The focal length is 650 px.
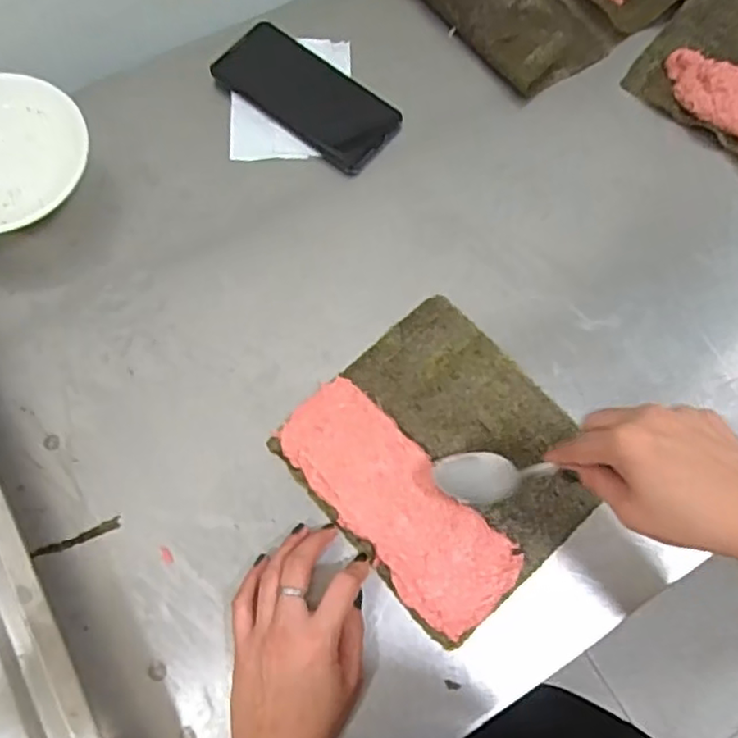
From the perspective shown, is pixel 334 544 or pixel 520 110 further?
pixel 520 110

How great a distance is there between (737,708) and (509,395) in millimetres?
1046

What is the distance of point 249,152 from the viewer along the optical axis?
0.560 meters

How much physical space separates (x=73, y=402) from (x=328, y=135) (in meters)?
0.306

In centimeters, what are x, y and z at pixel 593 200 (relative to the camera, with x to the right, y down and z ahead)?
(19.4, -14.6, 56.3)

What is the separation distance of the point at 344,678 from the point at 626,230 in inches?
16.50

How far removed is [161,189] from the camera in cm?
54.6

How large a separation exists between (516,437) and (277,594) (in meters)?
0.206

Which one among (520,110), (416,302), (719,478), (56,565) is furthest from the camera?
(520,110)

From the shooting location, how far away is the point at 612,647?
1172mm

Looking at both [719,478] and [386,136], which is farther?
[386,136]

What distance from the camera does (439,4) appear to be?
606mm

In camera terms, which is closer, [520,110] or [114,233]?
[114,233]

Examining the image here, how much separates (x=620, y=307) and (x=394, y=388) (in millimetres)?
200

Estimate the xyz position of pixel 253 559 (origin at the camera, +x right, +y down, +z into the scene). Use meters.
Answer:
(-0.079, 0.131, 0.445)

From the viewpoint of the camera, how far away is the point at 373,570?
450 millimetres

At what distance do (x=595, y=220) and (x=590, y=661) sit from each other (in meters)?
0.884

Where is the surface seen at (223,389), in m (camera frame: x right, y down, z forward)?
(-0.110, 0.016, 0.492)

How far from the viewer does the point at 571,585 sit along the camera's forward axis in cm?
46.8

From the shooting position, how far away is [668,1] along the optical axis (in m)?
0.635

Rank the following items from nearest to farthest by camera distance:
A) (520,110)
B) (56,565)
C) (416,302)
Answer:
(56,565), (416,302), (520,110)

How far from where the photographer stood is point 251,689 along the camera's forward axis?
393 millimetres

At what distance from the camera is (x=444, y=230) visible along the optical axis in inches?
21.47
